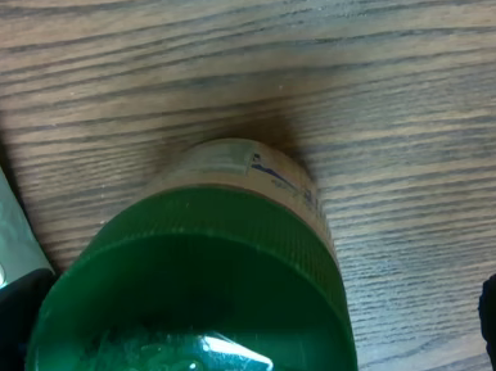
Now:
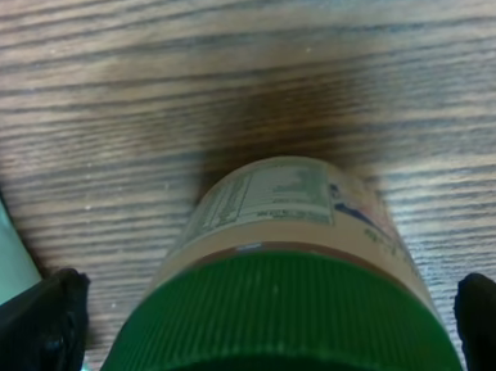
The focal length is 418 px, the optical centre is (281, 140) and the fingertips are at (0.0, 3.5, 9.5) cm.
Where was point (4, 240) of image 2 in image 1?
[31, 253]
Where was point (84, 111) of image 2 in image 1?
[98, 141]
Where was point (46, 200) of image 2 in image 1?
[66, 218]
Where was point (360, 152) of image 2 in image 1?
[326, 166]
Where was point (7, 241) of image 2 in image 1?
[33, 254]
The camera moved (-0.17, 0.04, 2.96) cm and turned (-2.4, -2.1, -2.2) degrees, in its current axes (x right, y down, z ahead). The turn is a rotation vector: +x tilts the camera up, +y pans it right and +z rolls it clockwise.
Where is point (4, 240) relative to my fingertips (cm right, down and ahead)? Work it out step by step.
Match in image 1: (31, 253)
Lens distortion: small
Corrected for the turn = (31, 253) rotated by (2.4, 2.1, 2.2) degrees = (50, 223)
Shift in x = 50 - 4 = 46 px
Pixels from centre = 50 - 281 = -231 px
Depth = (focal length · move right - pixels from centre · move ahead) / shift = (418 · (-0.17) - (-231) · 2.96) / 46 = (-71.06 - (-683.76)) / 46 = 612.7 / 46 = 13.3 cm
Right of the camera = (x - centre x) · depth / focal length = (4 - 281) · 13.3 / 418 = -8.8 cm
Down from the camera = (y - centre y) · depth / focal length = (240 - 140) · 13.3 / 418 = 3.2 cm
Offset = (right, down, depth) - fingertips = (-8.8, 3.2, 13.3) - (0.0, 3.5, 9.5) = (-8.8, -0.3, 3.8) cm
Is that point where the fingertips would close? no
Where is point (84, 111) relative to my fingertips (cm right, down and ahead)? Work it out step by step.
Match in image 1: (98, 141)
Lens distortion: small
Corrected for the turn = (98, 141) rotated by (2.4, 2.1, 2.2) degrees = (116, 117)
Shift in x = 116 - 84 = 32 px
Pixels from centre = 116 - 281 = -165 px
Depth = (focal length · move right - pixels from centre · move ahead) / shift = (418 · (-0.17) - (-165) · 2.96) / 32 = (-71.06 - (-488.4)) / 32 = 417.34 / 32 = 13.0 cm
Right of the camera = (x - centre x) · depth / focal length = (84 - 281) · 13.0 / 418 = -6.1 cm
Down from the camera = (y - centre y) · depth / focal length = (111 - 140) · 13.0 / 418 = -0.9 cm
Offset = (right, down, depth) - fingertips = (-6.1, -0.9, 13.0) - (0.0, 3.5, 9.5) = (-6.1, -4.4, 3.5) cm
Is that point where the fingertips would close? no
